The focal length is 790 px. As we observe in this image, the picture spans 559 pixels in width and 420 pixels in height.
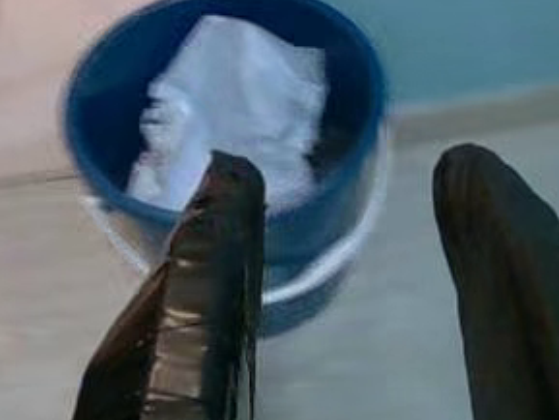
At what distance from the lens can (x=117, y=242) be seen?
0.67 m

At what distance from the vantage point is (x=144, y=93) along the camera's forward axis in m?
0.78

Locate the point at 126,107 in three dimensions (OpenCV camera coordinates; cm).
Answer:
(-14.8, -10.0, 76.4)

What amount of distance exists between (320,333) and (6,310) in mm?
352

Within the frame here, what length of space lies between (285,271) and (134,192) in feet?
0.55

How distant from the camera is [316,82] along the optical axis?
771 millimetres

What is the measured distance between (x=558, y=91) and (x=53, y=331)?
0.63m

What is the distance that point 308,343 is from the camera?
33.49 inches

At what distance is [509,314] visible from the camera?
0.08 meters

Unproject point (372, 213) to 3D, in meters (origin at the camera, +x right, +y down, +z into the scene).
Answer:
(0.089, 0.003, 0.759)

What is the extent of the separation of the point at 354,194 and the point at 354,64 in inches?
5.36

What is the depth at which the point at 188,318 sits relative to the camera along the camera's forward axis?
0.07 metres

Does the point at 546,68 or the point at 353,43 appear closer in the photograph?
the point at 353,43

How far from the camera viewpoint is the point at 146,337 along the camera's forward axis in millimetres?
71

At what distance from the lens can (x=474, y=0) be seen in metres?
0.79

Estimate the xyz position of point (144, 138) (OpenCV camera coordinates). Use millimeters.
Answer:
(-134, -71, 783)

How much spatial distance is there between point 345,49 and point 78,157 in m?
0.27

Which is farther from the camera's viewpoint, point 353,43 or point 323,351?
point 323,351

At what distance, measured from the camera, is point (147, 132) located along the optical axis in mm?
769

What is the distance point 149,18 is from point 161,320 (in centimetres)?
71.0

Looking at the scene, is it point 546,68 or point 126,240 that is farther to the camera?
point 546,68
